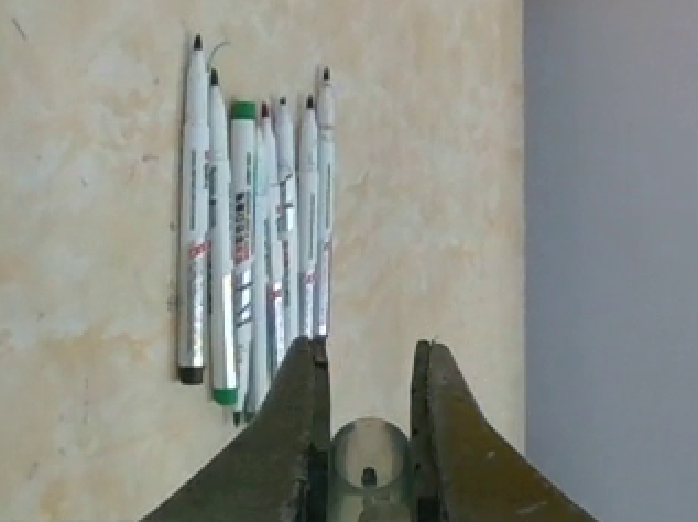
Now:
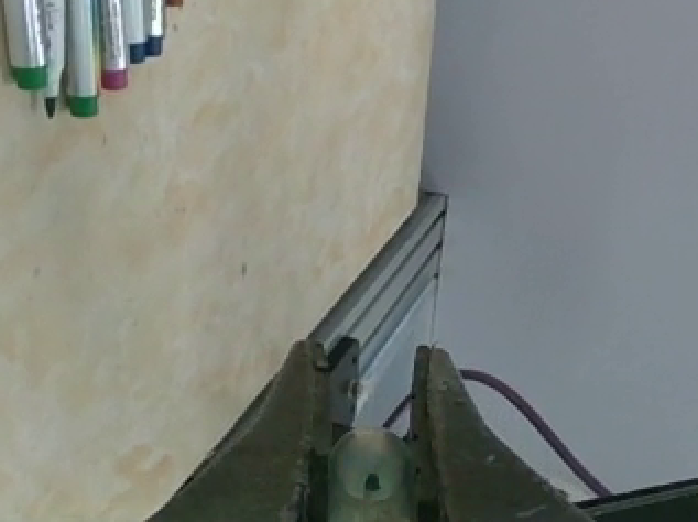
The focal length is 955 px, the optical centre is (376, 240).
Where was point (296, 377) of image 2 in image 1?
on the gripper
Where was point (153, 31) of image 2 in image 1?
hidden
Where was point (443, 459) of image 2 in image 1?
on the gripper
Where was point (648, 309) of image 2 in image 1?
out of view
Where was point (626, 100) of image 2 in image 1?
out of view
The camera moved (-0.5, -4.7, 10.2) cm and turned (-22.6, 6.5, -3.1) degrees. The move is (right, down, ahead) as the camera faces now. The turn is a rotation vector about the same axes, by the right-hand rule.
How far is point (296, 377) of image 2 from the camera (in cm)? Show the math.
Same point in image 1: it moves with the camera, so can't triangulate
Estimated depth ≈ 12.2 cm
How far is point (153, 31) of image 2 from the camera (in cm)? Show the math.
Same point in image 1: hidden, so can't triangulate
Estimated depth ≈ 32.1 cm
